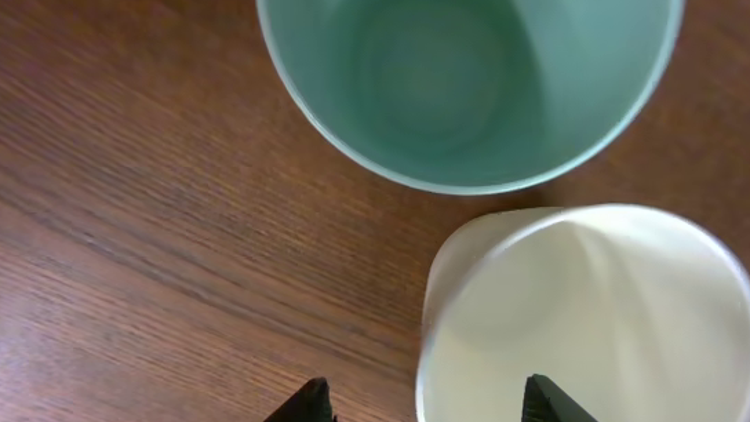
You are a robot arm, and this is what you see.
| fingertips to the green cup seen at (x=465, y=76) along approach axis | 4in |
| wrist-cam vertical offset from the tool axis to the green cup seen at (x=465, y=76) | 2in up |
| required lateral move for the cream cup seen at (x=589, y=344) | Right |
